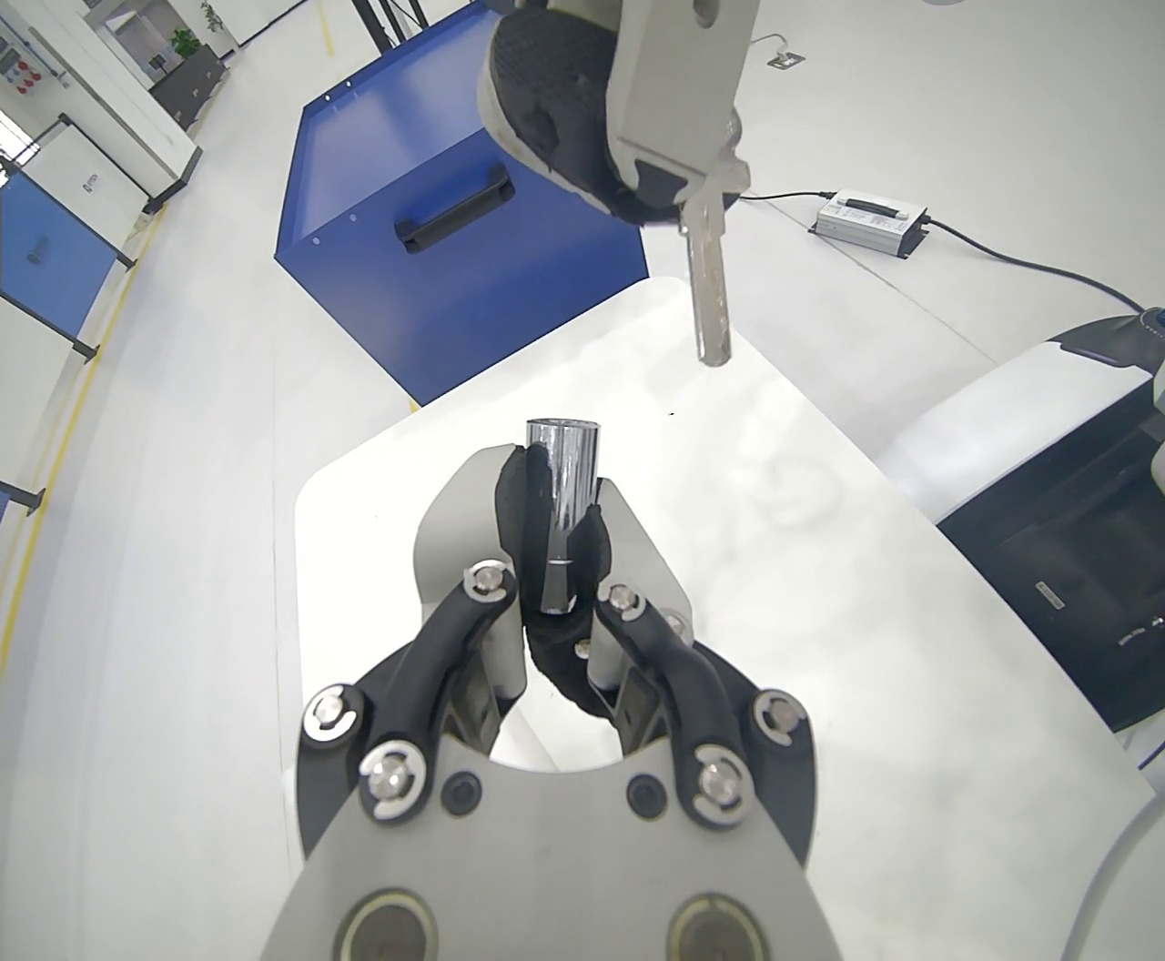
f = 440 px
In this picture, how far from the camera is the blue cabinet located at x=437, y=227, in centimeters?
47.6 centimeters

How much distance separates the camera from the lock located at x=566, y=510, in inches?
4.3 inches

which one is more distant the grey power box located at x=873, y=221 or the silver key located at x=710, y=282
The grey power box

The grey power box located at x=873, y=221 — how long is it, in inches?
11.2 inches

